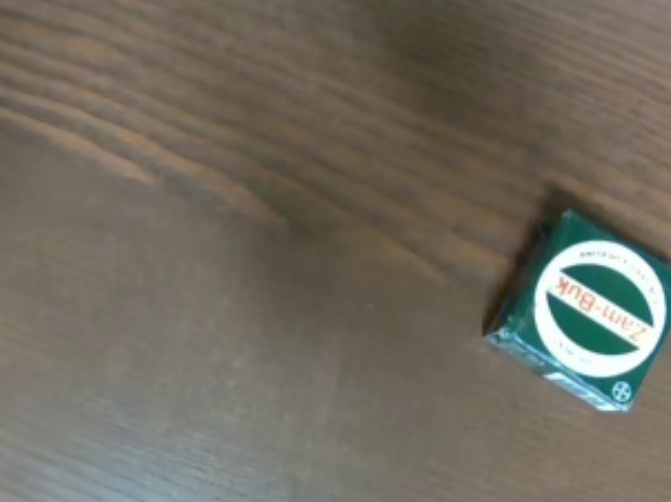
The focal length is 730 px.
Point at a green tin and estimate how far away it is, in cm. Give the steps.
Location: (585, 322)
Endpoints: (553, 381), (631, 245)
Apparent size = √((631 - 553)² + (381 - 245)²) = 157 px
Real size ≈ 6.4 cm
Distance = focal length · real size / apparent size = 730 · 6.4 / 157 = 29.8 cm
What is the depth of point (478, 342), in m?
0.32
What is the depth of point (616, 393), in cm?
29.6
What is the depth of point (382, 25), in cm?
32.9
